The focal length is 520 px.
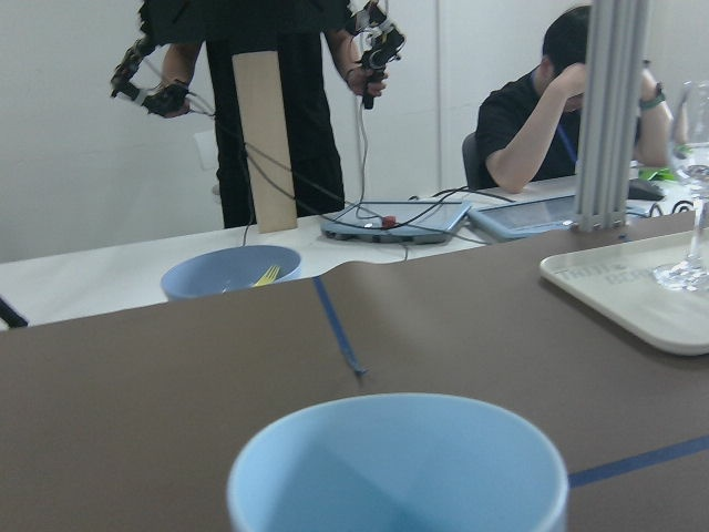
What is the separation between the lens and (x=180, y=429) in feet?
1.275

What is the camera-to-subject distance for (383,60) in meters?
1.224

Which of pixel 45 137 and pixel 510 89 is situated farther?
pixel 45 137

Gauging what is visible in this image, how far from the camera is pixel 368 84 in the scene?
1339mm

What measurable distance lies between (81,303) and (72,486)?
0.655m

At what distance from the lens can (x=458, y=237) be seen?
3.423 feet

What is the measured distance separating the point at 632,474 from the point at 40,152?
2.436 metres

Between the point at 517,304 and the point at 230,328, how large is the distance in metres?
0.300

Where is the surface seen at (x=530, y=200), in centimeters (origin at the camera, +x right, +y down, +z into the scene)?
(40.1, -15.8, 118.1)

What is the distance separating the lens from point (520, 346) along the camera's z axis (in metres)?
0.459

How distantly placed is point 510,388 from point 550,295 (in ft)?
0.598

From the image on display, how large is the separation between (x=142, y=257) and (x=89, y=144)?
1.356 meters

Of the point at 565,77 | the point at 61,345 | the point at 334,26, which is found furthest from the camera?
the point at 565,77

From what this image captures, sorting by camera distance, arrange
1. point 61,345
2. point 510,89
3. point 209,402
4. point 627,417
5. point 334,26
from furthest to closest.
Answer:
point 510,89, point 334,26, point 61,345, point 209,402, point 627,417

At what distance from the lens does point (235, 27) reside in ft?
3.484

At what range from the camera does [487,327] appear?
496 millimetres

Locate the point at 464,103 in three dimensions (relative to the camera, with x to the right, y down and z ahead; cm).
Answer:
(55.2, -83.3, 259.4)

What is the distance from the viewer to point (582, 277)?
22.74 inches

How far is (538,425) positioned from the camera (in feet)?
1.180

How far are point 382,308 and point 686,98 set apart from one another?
348 mm

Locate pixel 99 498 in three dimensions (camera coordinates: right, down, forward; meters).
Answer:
(-0.165, 0.147, 0.330)

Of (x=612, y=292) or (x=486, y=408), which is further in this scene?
(x=612, y=292)

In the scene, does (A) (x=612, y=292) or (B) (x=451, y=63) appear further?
(B) (x=451, y=63)
